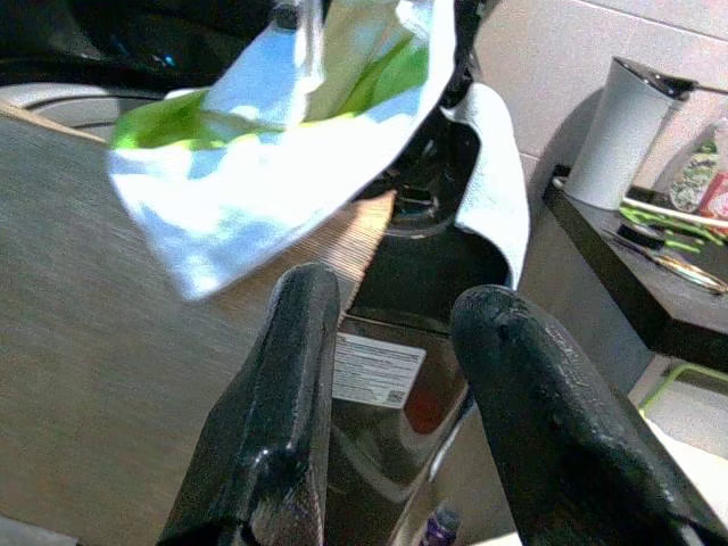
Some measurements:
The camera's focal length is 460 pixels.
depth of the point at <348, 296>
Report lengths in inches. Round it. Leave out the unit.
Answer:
9
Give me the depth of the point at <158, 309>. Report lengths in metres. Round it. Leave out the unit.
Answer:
0.25
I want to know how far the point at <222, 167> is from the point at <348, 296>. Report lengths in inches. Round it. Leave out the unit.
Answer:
3
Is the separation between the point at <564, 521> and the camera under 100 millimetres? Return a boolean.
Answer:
True
